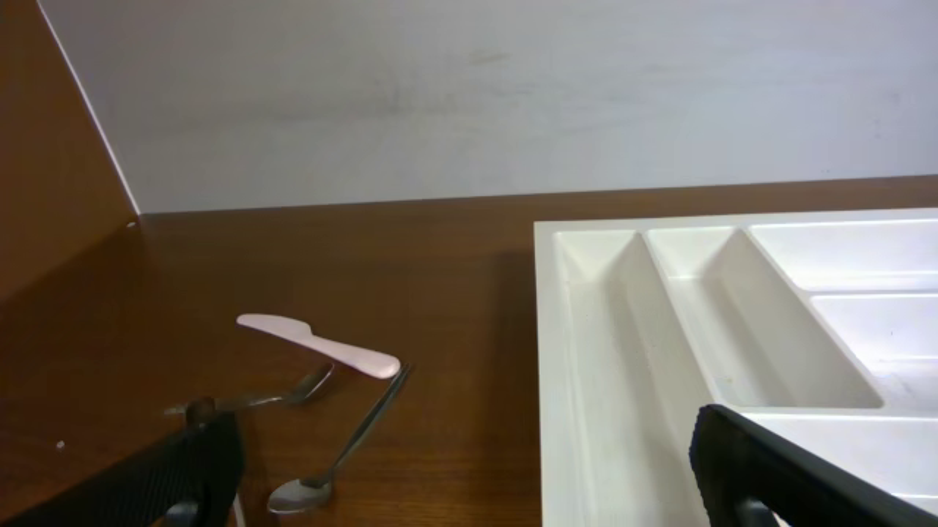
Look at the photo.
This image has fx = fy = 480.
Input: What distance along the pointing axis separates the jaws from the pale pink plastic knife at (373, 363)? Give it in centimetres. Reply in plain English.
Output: It's 22.0 cm.
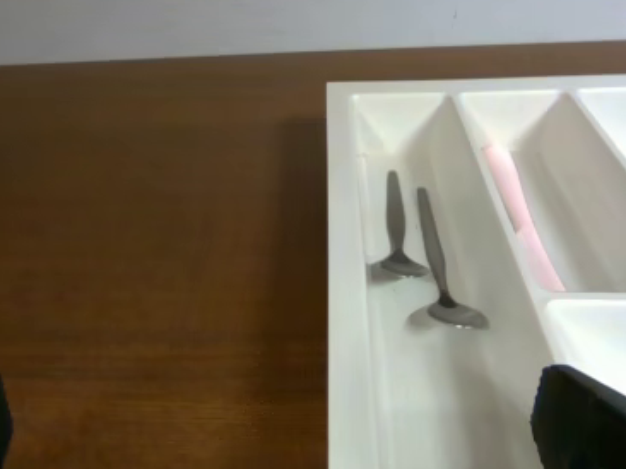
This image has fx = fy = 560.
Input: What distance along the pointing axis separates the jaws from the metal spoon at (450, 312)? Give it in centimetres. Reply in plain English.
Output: It's 17.1 cm.
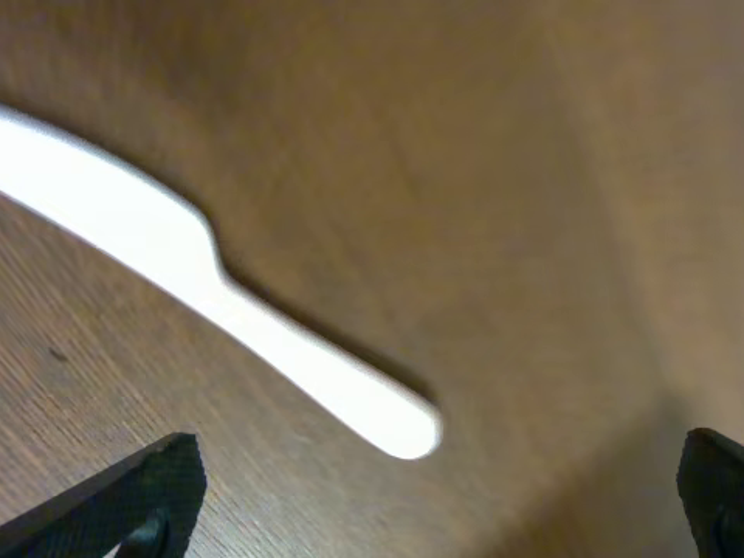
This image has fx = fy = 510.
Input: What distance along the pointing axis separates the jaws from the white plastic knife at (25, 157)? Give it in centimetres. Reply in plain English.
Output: It's 5.8 cm.
